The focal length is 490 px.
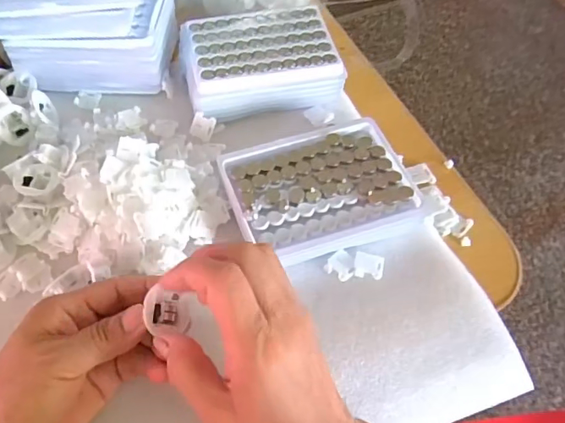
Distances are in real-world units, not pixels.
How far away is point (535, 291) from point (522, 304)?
0.053 m

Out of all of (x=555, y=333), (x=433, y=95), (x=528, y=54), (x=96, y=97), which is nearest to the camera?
(x=96, y=97)

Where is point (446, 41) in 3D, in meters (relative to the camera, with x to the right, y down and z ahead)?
(0.515, -0.539, 1.706)

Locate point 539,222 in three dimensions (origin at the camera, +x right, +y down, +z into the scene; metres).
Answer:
(0.637, 0.034, 1.318)

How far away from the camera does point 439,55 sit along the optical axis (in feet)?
5.479

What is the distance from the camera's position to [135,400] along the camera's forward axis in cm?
30.2

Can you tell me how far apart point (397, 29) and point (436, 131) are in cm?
42.4

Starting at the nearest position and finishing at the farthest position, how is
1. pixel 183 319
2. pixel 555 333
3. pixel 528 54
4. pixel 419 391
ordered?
pixel 183 319, pixel 419 391, pixel 555 333, pixel 528 54

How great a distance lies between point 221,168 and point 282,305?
0.529 feet

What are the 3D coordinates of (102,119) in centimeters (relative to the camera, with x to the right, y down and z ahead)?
(-15.4, -7.8, 41.7)

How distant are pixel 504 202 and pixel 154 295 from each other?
1.245 meters

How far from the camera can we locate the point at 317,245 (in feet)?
1.144

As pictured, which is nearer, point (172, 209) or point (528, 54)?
point (172, 209)

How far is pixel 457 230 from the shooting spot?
15.81 inches

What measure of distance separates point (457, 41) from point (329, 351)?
1.613 meters

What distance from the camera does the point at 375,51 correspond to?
1.622 meters

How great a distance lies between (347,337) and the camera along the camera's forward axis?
0.330 metres

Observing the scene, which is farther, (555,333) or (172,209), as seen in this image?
(555,333)

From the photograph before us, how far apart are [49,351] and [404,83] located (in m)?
1.472

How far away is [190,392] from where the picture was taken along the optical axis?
237mm

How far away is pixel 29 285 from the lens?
13.01 inches

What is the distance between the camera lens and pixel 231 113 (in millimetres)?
429
